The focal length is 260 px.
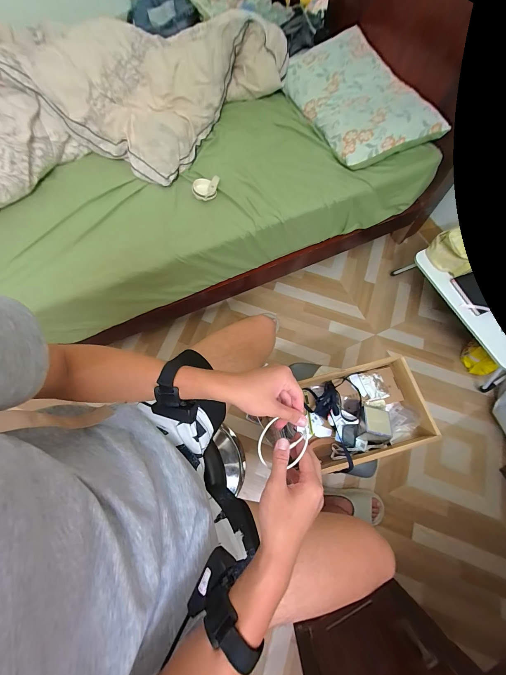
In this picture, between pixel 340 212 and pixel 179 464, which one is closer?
pixel 179 464

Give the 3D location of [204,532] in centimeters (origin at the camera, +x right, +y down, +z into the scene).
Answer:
(-7.7, 30.6, 40.4)

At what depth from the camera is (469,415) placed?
1192 millimetres

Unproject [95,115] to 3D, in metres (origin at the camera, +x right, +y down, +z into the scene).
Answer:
(-0.543, -0.762, 0.888)

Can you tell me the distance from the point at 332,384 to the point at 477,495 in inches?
34.18

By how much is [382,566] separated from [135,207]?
123.4 centimetres

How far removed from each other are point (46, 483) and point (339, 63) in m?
1.638

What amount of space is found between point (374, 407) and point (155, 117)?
1.244 metres

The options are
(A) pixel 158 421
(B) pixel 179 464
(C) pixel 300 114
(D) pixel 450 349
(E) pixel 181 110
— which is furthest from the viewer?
(D) pixel 450 349

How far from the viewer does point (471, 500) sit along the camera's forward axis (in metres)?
1.071

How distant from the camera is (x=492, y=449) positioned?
1146mm

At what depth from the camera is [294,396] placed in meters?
0.414

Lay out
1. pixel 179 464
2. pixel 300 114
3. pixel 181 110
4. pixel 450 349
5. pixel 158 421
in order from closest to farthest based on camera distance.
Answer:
pixel 179 464, pixel 158 421, pixel 181 110, pixel 300 114, pixel 450 349

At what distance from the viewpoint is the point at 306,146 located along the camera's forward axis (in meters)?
0.997

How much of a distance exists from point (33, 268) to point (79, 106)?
1.799 feet

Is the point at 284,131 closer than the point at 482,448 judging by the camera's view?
Yes

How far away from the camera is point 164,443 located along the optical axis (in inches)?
17.14

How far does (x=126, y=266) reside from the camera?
2.868 feet

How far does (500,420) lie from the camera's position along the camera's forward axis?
1132 mm

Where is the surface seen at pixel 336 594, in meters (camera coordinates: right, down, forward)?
(0.147, 0.447, 0.450)

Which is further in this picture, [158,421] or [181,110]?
[181,110]

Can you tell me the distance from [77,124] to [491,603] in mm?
2349

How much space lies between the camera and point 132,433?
1.460ft
